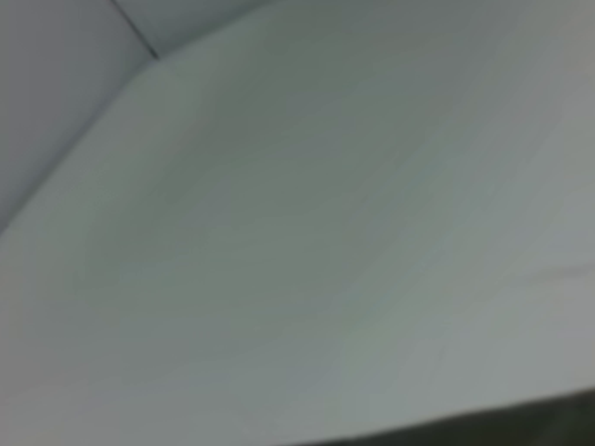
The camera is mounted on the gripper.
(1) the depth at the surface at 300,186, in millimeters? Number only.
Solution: 716
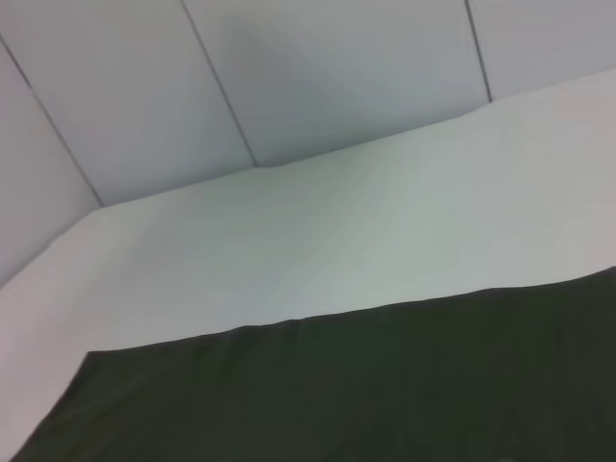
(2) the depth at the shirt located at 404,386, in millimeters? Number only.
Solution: 409
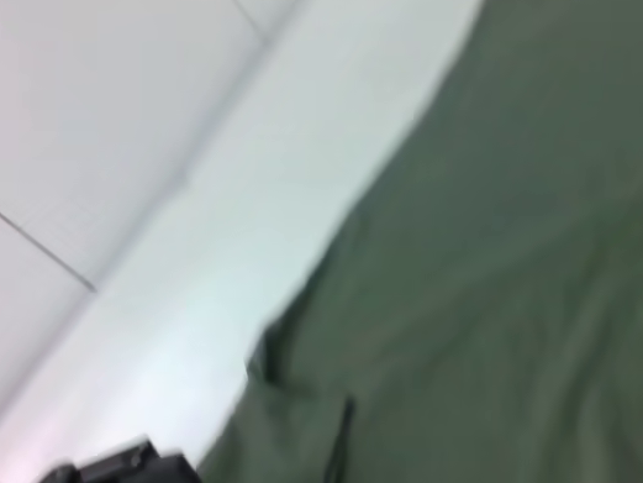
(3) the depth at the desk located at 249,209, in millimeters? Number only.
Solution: 749
